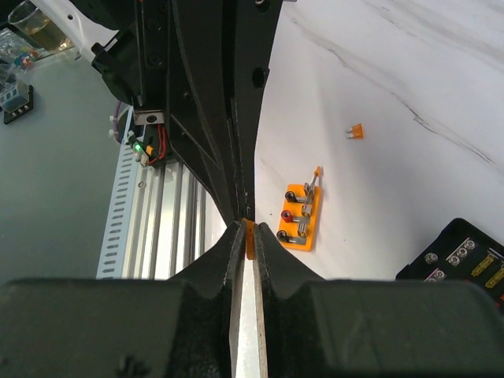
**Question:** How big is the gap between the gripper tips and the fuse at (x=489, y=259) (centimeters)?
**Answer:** 23.2 centimeters.

